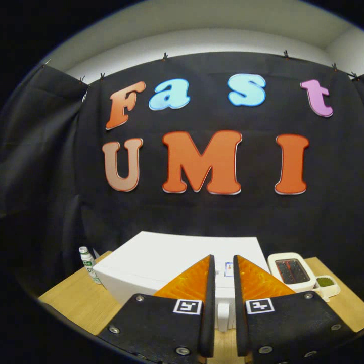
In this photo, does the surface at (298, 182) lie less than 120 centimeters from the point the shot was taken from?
Yes

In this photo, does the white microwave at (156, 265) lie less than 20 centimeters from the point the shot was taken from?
No

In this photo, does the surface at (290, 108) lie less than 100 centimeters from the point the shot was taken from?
Yes

